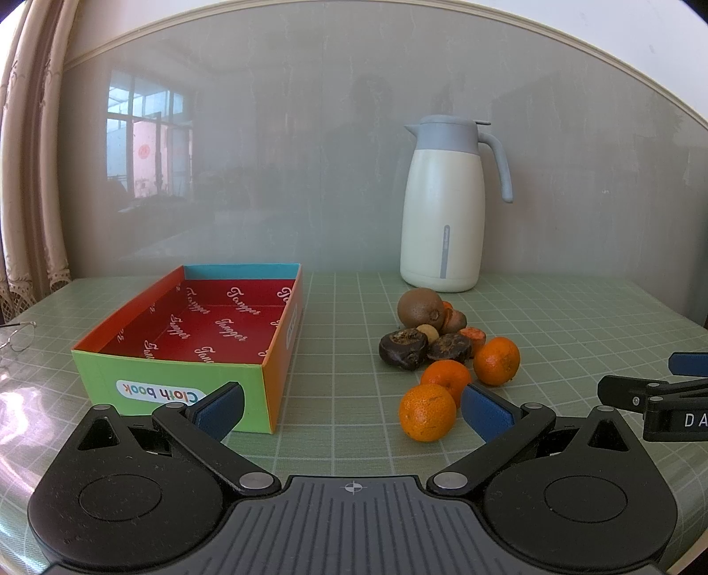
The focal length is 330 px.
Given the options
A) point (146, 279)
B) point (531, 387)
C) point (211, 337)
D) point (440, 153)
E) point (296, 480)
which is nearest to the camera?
point (296, 480)

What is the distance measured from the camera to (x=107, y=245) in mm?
559

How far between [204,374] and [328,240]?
423 millimetres

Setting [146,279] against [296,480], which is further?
[146,279]

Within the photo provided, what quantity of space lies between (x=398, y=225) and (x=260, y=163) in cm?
26.7

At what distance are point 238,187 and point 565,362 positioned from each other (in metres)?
0.563

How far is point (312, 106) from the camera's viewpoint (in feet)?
1.618

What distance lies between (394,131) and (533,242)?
1.126ft

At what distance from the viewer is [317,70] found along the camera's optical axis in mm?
468

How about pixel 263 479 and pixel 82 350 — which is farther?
pixel 82 350

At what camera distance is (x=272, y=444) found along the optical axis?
204 millimetres

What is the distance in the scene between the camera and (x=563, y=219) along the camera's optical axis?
22.19 inches

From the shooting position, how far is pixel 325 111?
19.55 inches

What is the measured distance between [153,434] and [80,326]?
0.407 metres

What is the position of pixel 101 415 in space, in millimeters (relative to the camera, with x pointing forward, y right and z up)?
(73, -74, -32)

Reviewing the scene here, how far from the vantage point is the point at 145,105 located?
46.6 cm

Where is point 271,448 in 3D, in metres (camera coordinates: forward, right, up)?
(0.200, -0.054, -0.095)

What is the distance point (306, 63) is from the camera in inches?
18.19

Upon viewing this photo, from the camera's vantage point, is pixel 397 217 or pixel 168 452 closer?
pixel 168 452

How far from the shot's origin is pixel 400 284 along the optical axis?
0.517 meters

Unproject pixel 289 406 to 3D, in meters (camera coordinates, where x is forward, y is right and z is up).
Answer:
(0.244, -0.049, -0.078)

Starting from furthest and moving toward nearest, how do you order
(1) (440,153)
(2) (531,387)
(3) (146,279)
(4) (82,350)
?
1. (3) (146,279)
2. (1) (440,153)
3. (2) (531,387)
4. (4) (82,350)

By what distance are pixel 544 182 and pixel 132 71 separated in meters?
0.868
